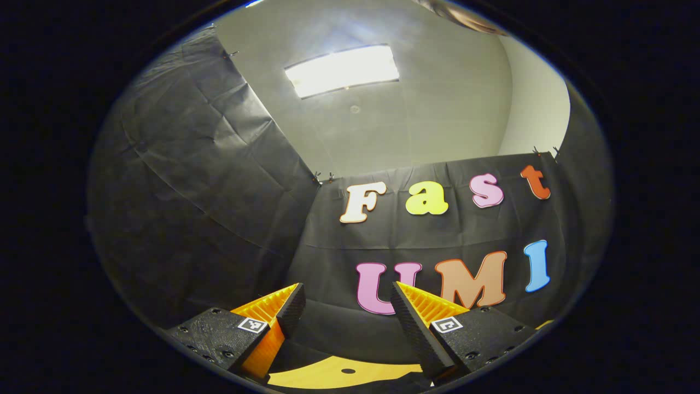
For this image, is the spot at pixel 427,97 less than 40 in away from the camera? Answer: no
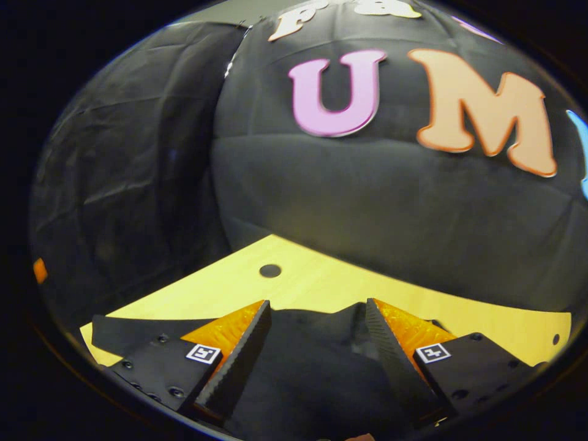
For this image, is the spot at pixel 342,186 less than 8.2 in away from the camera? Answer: no
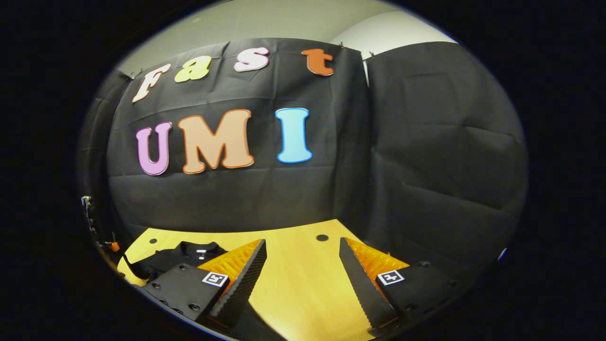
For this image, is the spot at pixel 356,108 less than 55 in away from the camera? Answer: yes
